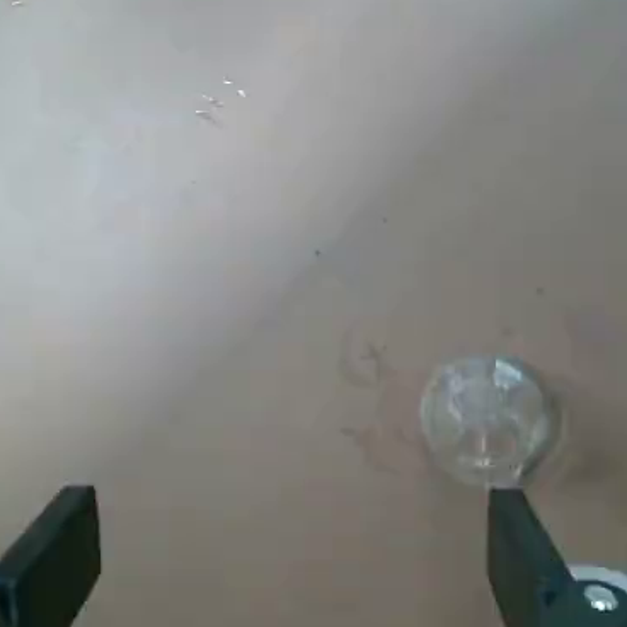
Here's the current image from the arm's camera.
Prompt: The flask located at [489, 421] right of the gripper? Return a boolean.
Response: True

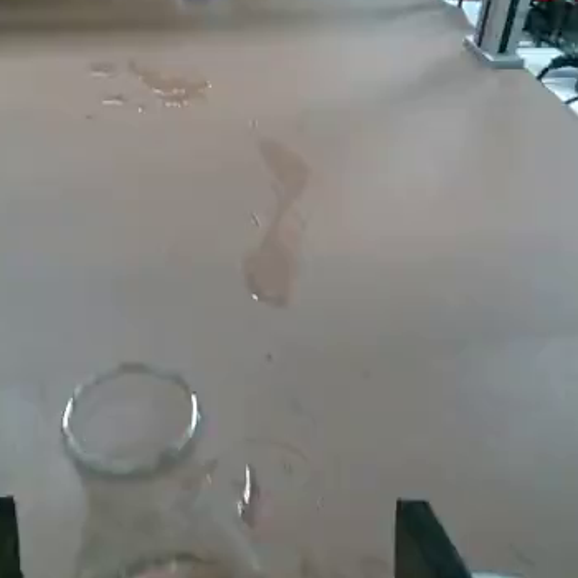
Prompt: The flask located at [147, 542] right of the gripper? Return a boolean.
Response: False

